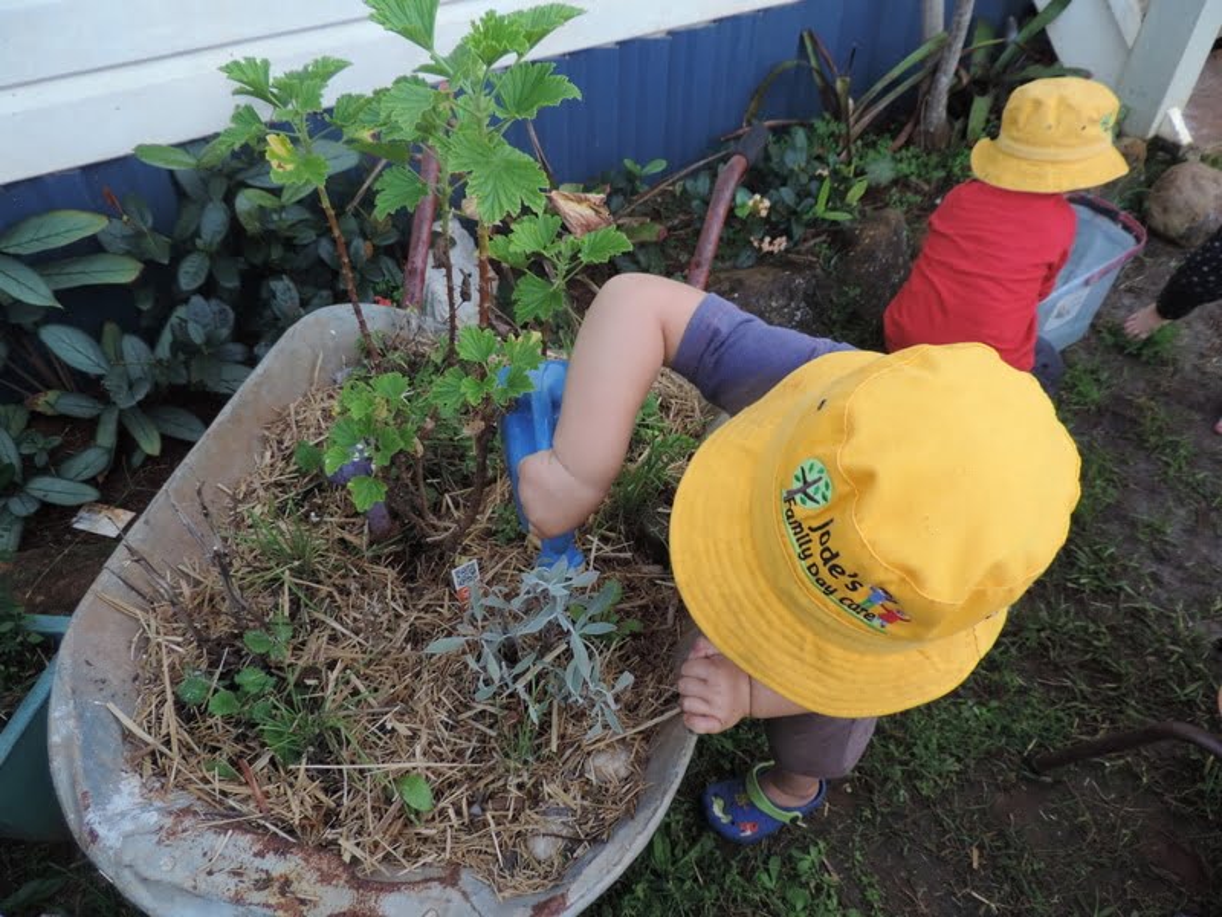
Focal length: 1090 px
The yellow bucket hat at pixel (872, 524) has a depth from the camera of 0.68 meters.
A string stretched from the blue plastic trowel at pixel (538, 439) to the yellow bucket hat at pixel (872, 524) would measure 0.36 meters.
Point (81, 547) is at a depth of 1.35 meters.
